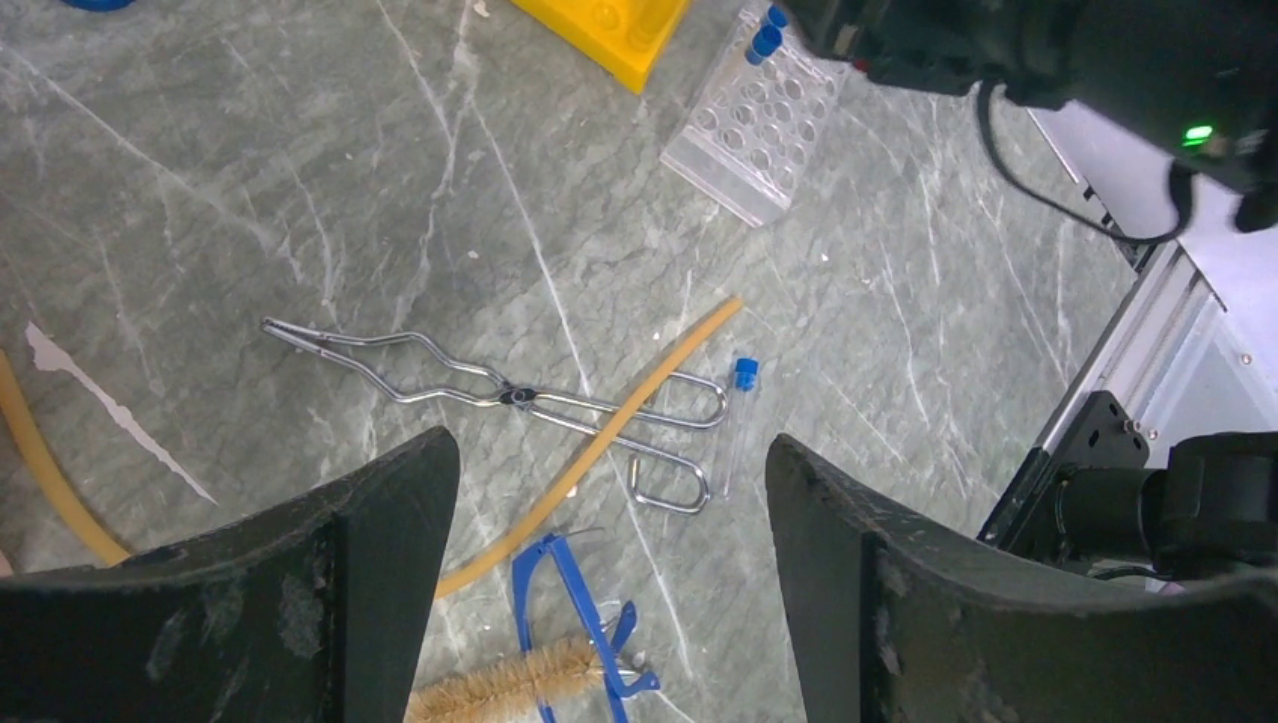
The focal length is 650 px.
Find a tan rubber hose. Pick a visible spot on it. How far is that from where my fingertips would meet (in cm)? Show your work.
Where the fingertips would meet: at (610, 442), depth: about 14.9 cm
Tan rubber hose: at (458, 579), depth: about 30.6 cm
Ahead = object depth - fingertip depth = 30.6 - 14.9 = 15.7 cm
Right of the fingertips: about -7.8 cm
Down from the fingertips: about 8.3 cm
Distance = sqrt(ahead^2 + right^2 + down^2) = sqrt(15.7^2 + (-7.8)^2 + 8.3^2) = 19.4 cm
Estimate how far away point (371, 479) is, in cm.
10.7
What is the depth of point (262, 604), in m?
0.07
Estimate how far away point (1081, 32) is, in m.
0.16
